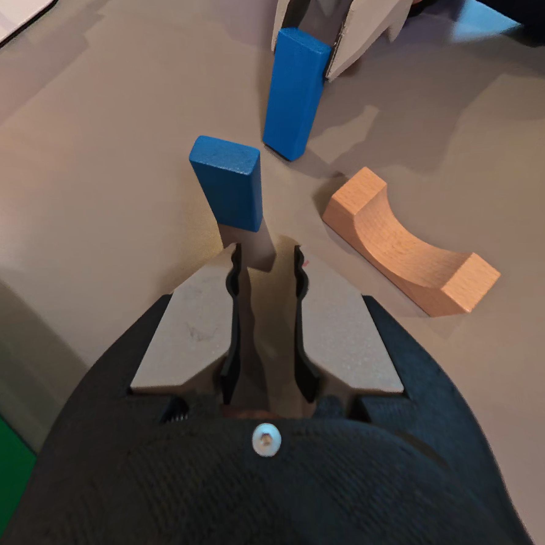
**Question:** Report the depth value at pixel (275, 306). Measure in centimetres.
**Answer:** I'd estimate 15 centimetres.

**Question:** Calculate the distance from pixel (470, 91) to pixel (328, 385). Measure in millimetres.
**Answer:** The distance is about 261 millimetres.

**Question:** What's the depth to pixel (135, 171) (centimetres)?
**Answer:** The depth is 17 centimetres.

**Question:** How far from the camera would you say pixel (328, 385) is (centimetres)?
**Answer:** Pixel (328, 385) sits about 7 centimetres away.

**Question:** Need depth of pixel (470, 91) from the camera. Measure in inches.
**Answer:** That's 8 inches.

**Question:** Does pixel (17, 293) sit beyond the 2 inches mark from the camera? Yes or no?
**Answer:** Yes

